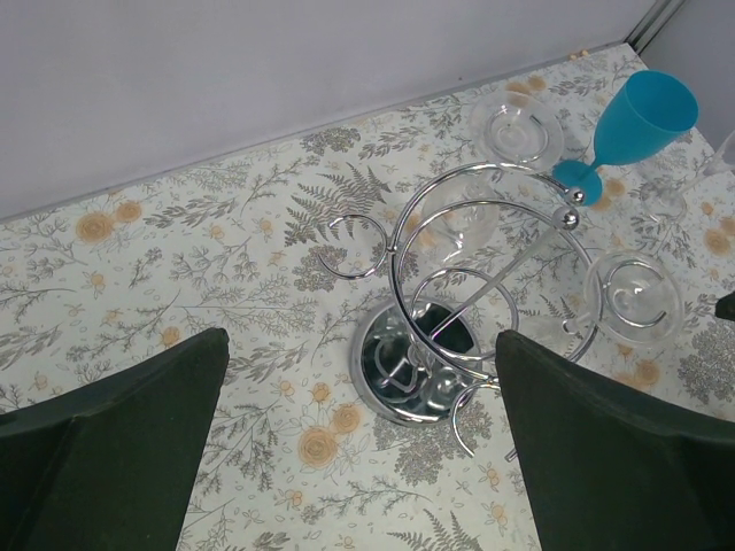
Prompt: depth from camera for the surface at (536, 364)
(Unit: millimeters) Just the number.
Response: 116

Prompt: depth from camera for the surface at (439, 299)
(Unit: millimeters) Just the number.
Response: 538

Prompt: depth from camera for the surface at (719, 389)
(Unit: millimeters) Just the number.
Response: 543

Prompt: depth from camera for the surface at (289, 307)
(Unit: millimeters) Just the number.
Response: 510

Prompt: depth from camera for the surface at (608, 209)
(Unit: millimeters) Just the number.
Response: 620

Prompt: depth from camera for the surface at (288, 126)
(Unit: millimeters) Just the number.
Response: 590

